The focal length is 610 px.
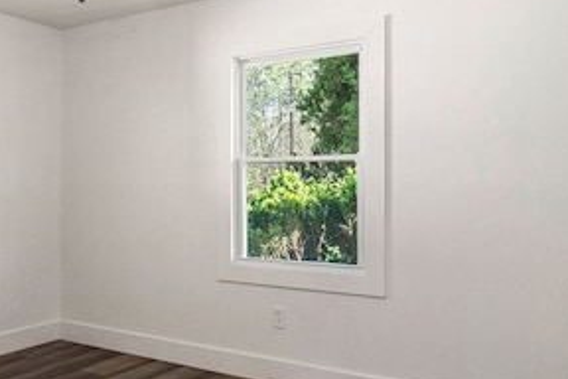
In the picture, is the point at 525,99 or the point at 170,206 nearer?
the point at 525,99

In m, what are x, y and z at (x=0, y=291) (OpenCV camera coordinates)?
(-2.12, 0.76, 4.36)

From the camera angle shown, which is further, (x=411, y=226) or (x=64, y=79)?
(x=64, y=79)

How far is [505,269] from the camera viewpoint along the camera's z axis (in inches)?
129

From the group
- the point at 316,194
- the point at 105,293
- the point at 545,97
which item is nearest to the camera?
the point at 545,97

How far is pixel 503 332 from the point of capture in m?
3.29

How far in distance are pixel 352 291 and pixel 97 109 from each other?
96.1 inches

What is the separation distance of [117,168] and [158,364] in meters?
1.48

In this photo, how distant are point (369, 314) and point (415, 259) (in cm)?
43

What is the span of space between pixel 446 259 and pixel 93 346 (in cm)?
277

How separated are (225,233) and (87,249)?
1.34 meters

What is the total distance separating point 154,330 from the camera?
4391 millimetres

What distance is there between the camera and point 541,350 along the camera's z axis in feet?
10.5

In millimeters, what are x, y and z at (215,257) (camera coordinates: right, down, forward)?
(-477, 463, 4138)

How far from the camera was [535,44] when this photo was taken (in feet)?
10.5

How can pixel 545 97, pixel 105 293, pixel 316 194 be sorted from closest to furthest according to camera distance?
pixel 545 97 < pixel 316 194 < pixel 105 293

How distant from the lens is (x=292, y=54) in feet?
12.8

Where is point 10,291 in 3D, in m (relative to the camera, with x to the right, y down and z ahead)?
(-2.08, 0.77, 4.44)

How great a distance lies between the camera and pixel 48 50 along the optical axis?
473cm

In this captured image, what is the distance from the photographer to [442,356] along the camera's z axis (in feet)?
11.3

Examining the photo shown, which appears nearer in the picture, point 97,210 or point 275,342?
point 275,342

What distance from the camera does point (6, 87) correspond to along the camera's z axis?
4.39 m

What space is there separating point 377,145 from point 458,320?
3.45 feet
